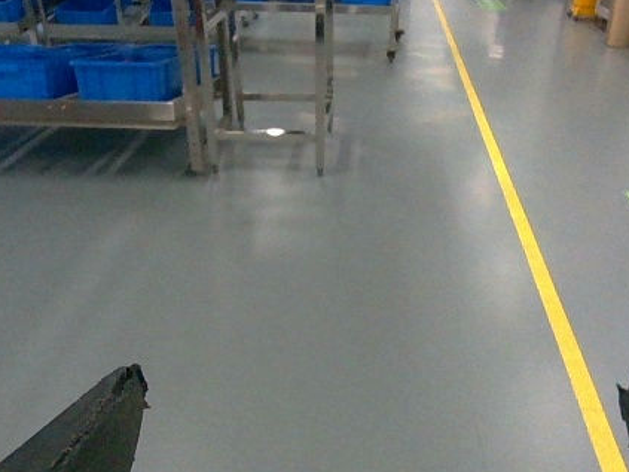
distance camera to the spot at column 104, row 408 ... 8 cm.
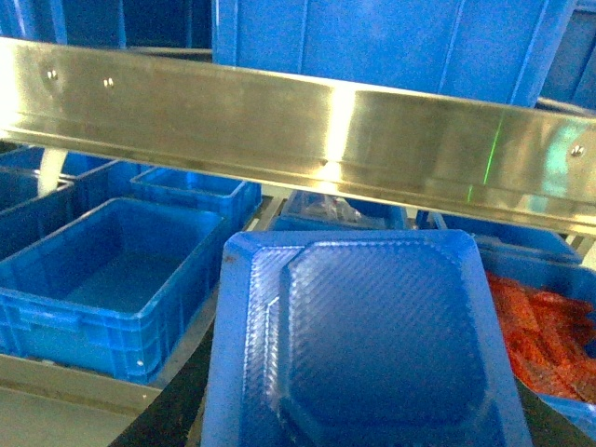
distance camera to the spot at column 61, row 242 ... 79 cm.
